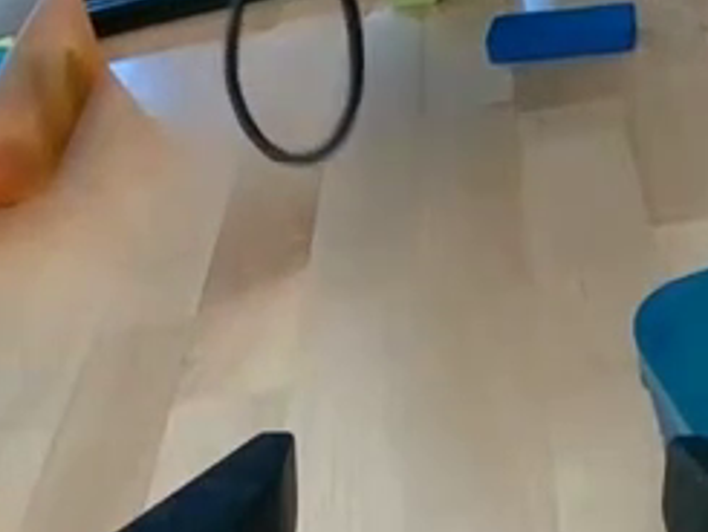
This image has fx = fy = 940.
### Let me know the depth of the surface at (325,131).
0.484 meters

### Depth of the surface at (642,119) from the viewer?
0.419 meters

### What's the distance from my viewpoint to the surface at (316,342)?
0.364 meters

### How distant is the surface at (498,313) from the surface at (642,119)?
0.132 meters

### distance from camera to the surface at (299,273)?
0.401 meters

### What's the z-distance of the surface at (671,33) from the camera?
0.468 meters

### please estimate depth for the surface at (385,446)
0.316 meters

